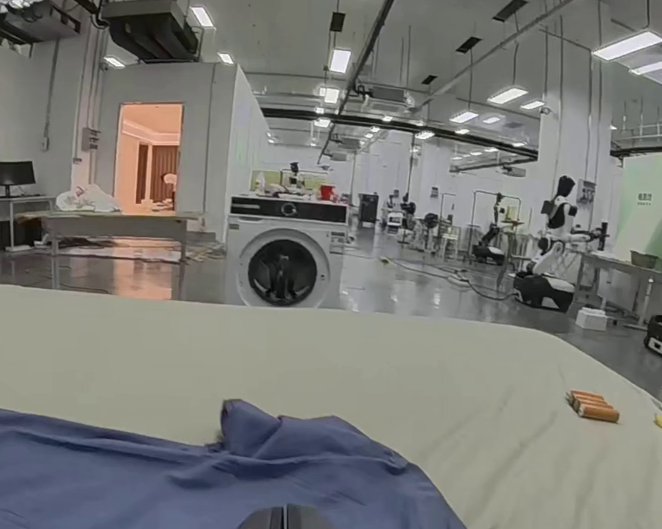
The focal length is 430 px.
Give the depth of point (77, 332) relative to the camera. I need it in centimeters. 72.7
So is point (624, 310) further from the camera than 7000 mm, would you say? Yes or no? no
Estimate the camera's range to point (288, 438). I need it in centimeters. 40.4
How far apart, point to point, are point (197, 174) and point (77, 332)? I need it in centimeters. 653.0
